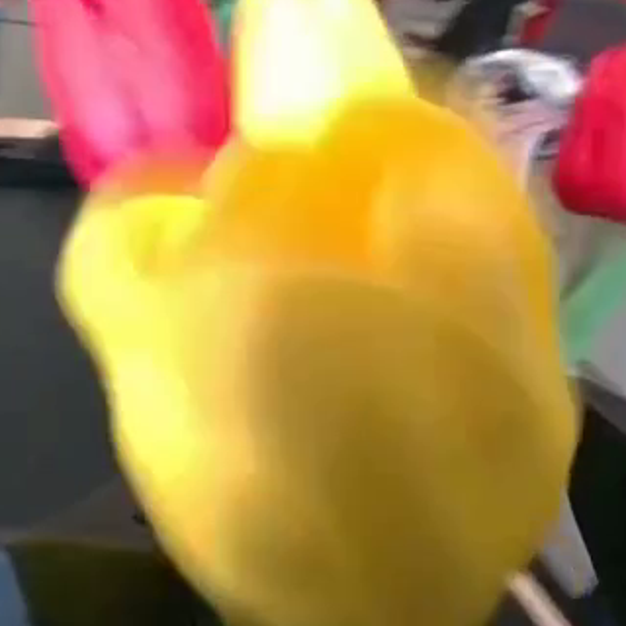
If a crop box centered on the red tulip at [130, 55] were slid until it was centered on the yellow tulip at [308, 306], would it slide right or left?
Right

Along the image's horizontal, which way should someone push the red tulip at [130, 55] to move it toward the yellow tulip at [308, 306], right or left?
Right

If a ripple spread out evenly in all directions from the camera, which object would it pass first, the yellow tulip at [308, 306] or the red tulip at [130, 55]?
The yellow tulip

If the image is covered over from the bottom upward, is the red tulip at [130, 55] hidden before the yellow tulip at [308, 306]?
No

Suppose scene points in front of the lens get negative z values. Which object's z is the maximum of the two, the red tulip at [130, 55] or the yellow tulip at [308, 306]?
The yellow tulip

